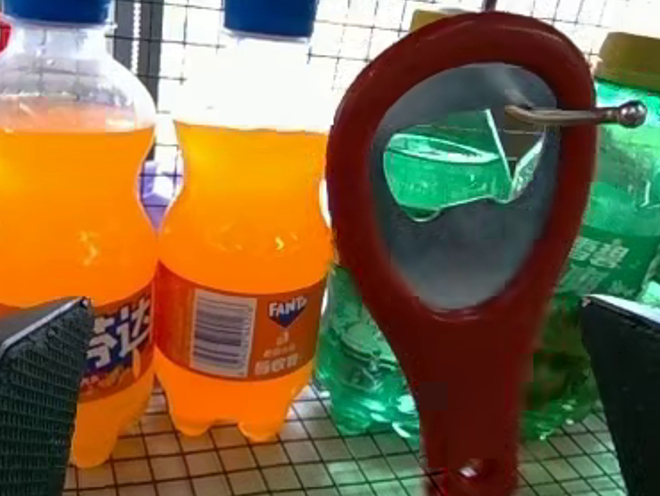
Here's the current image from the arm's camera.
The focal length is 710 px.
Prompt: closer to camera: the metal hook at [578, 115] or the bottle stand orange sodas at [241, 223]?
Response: The nearer one is the metal hook.

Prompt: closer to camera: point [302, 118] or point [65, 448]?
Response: The nearer one is point [65, 448].

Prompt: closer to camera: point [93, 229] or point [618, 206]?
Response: The nearer one is point [93, 229].

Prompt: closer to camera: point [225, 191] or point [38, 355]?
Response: The nearer one is point [38, 355].

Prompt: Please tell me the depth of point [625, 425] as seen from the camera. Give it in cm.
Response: About 9.1 cm.

